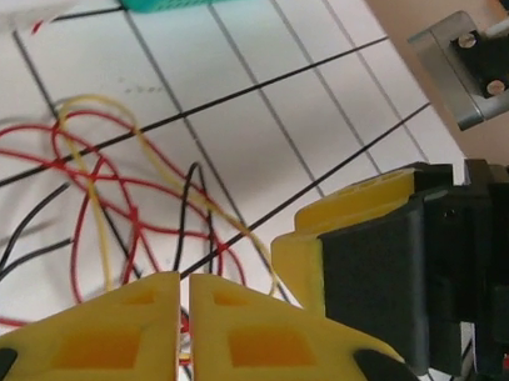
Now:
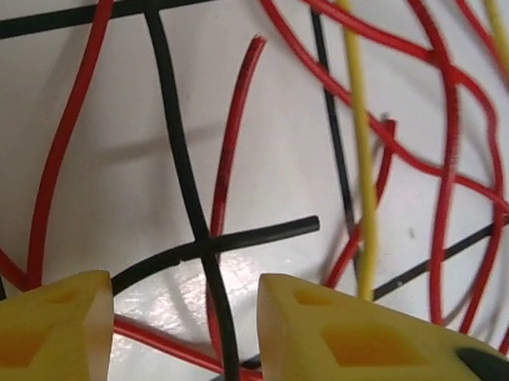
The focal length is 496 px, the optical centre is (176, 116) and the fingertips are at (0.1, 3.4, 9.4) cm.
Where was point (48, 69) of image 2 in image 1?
out of view
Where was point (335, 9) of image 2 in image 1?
[80, 171]
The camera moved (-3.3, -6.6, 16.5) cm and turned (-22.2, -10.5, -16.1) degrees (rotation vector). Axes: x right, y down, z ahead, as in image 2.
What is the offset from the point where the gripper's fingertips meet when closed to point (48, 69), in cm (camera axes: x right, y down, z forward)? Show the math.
Same point in image 1: out of view, so can't triangulate
Depth by eye ≈ 10.9 cm
Right of the camera = (x - centre x) · depth / focal length = (48 - 176) · 10.9 / 496 = -2.8 cm
Down from the camera = (y - centre y) · depth / focal length = (69 - 116) · 10.9 / 496 = -1.0 cm
Offset = (right, down, depth) - fingertips = (-2.8, -1.0, 10.9) - (0.1, 3.4, 9.4) = (-2.9, -4.4, 1.5) cm
Would closing now pinch that exact spot? no
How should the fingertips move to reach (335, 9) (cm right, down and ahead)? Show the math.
Same point in image 1: (80, 171)
Lens distortion: small
With the camera's turn undone = (80, 171) rotated by (22.2, 10.5, 16.1) degrees = (186, -39)
Parallax in x = 186 - 335 = -149 px
Pixels from centre = 186 - 176 = 10 px
Depth = (focal length · move right - pixels from centre · move ahead) / parallax = (496 · (-3.3) - 10 · 16.5) / (-149) = (-1636.8 - 165) / (-149) = -1801.8 / (-149) = 12.1 cm
Right of the camera = (x - centre x) · depth / focal length = (335 - 176) · 12.1 / 496 = 3.9 cm
Down from the camera = (y - centre y) · depth / focal length = (9 - 116) · 12.1 / 496 = -2.6 cm
Offset = (right, down, depth) - fingertips = (3.9, -2.6, 12.1) - (0.1, 3.4, 9.4) = (3.8, -6.0, 2.7) cm
Would closing now pinch that exact spot? no
